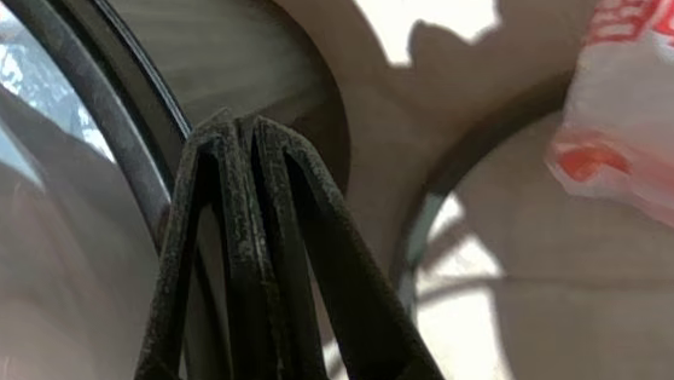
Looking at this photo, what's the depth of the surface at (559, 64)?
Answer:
37.8 cm
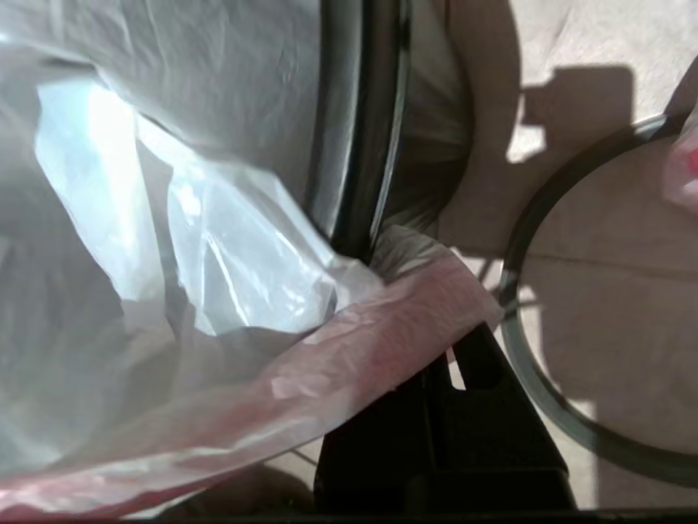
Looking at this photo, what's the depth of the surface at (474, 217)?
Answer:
33.7 cm
